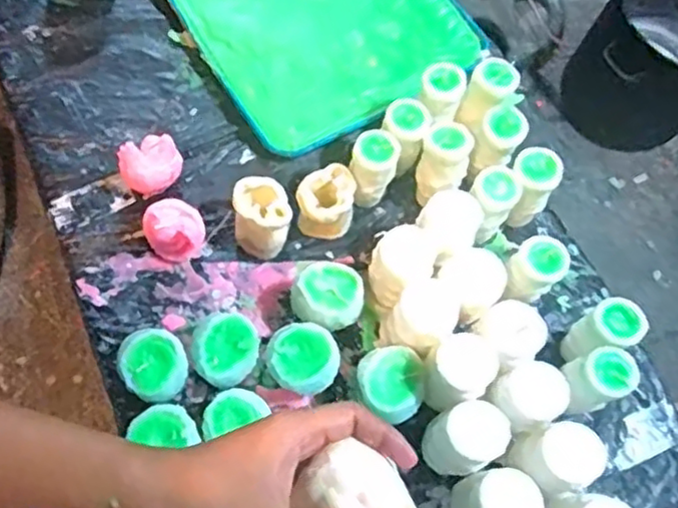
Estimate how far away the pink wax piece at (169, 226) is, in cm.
78.3
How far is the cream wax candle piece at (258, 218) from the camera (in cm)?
78.5
